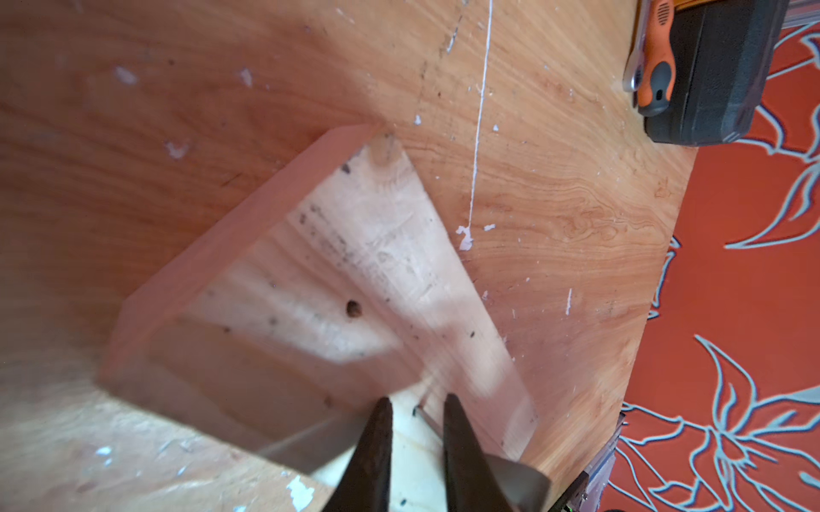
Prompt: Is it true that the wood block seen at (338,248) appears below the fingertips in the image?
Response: no

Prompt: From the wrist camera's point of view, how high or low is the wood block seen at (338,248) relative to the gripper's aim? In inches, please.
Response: up by 2.1 inches

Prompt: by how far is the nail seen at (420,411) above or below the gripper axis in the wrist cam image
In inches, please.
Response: down by 0.4 inches

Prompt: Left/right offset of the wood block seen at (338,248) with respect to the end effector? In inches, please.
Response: left by 0.8 inches

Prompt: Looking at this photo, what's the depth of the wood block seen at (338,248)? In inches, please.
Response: 2.9 inches

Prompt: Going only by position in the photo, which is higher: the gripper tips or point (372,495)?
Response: the gripper tips

